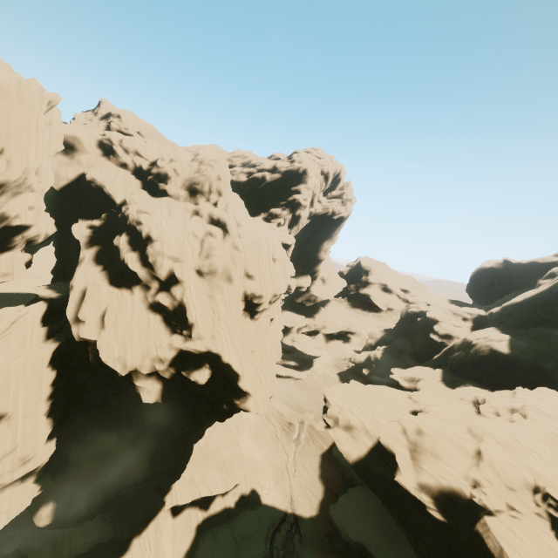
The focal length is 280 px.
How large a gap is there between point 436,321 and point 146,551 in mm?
54867

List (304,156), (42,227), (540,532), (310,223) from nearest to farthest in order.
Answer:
(540,532) → (42,227) → (304,156) → (310,223)

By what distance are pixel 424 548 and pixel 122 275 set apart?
3753 centimetres

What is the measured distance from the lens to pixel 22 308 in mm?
27844

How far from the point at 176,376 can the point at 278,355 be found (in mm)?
18590

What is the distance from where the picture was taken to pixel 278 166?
53.2 m

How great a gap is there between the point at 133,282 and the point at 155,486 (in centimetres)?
2307

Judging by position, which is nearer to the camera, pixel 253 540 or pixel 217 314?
pixel 217 314

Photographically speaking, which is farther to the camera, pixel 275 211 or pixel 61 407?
pixel 275 211

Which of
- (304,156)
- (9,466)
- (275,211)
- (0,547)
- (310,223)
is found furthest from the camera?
(310,223)

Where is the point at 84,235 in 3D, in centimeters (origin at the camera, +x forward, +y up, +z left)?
(3431, 531, 2397)

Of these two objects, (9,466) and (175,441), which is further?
(175,441)

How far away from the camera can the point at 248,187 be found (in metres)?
53.0

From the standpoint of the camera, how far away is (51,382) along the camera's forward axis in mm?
25016

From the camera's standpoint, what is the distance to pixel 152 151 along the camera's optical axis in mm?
45062

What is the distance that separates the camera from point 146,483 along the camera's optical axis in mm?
29328

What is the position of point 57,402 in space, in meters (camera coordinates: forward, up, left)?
(24.72, -10.93, 19.58)

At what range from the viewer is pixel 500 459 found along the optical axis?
872 inches

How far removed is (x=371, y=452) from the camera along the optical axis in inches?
1087

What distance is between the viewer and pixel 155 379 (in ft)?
86.9

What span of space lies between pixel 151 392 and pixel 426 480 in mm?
24516

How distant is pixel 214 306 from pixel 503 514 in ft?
94.8

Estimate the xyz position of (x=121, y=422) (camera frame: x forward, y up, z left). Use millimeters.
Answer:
(26703, -13727, 15062)
